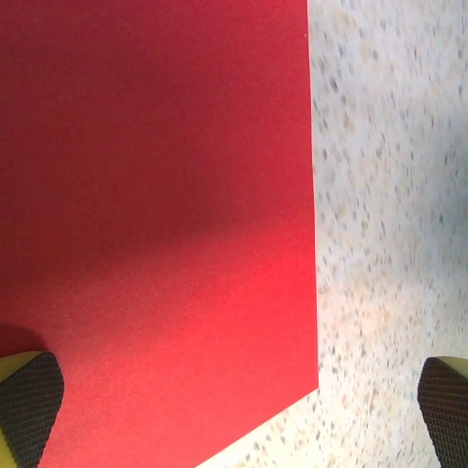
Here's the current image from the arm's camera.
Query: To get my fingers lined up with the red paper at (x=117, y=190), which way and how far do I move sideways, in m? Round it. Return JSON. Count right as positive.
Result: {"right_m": -0.03}
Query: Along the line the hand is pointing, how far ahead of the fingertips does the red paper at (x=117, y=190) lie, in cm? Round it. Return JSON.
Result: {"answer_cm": 2}
